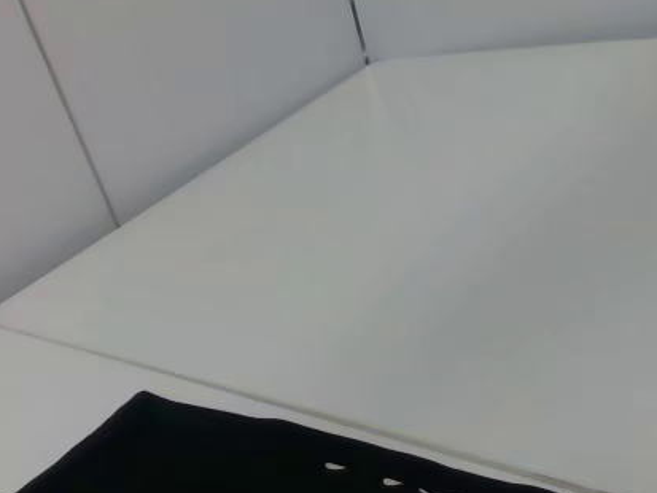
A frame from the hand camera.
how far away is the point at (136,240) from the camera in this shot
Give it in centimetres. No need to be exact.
87 cm

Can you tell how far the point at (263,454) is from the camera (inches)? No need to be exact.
20 in

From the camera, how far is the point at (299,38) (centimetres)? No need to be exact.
109 cm

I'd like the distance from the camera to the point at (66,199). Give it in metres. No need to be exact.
0.90 m

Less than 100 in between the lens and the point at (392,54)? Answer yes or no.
Yes

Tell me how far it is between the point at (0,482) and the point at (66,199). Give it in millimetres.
382 mm

